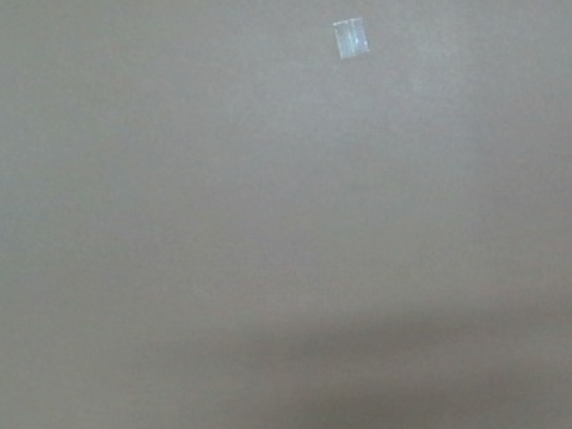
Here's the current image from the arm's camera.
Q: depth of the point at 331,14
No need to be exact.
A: The camera sees the point at 331,14 at a depth of 535 millimeters.
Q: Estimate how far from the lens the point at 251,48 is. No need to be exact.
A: The distance between the lens and the point at 251,48 is 550 millimeters.
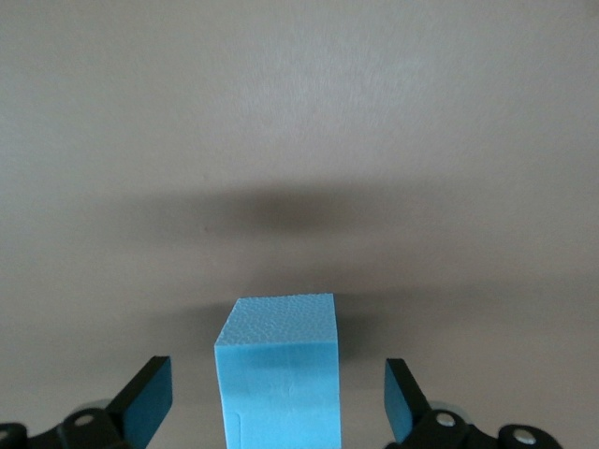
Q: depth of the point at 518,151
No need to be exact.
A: The camera sees the point at 518,151 at a depth of 187 millimeters.
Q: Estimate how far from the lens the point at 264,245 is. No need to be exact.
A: The distance between the lens and the point at 264,245 is 205 millimeters.
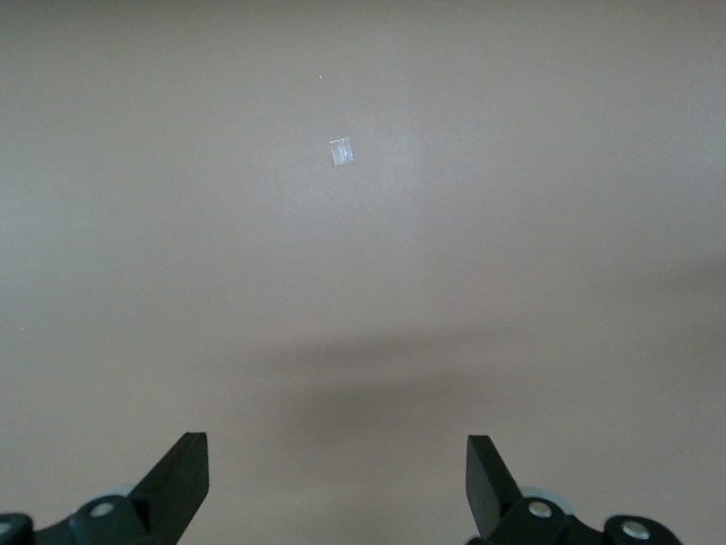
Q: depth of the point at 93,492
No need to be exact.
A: The camera sees the point at 93,492 at a depth of 593 millimeters.
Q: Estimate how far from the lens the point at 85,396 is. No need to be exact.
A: The distance between the lens and the point at 85,396 is 578 millimeters.
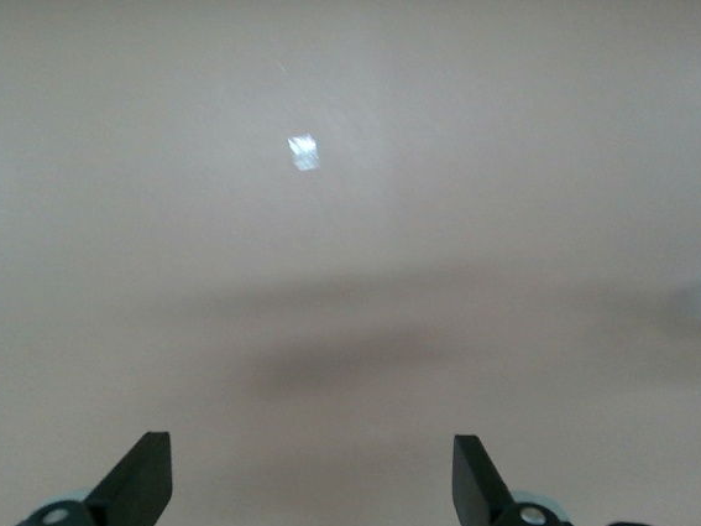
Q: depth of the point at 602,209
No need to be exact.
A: The camera sees the point at 602,209 at a depth of 542 millimeters.
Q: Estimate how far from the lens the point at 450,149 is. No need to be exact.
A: The distance between the lens and the point at 450,149 is 523 millimeters.
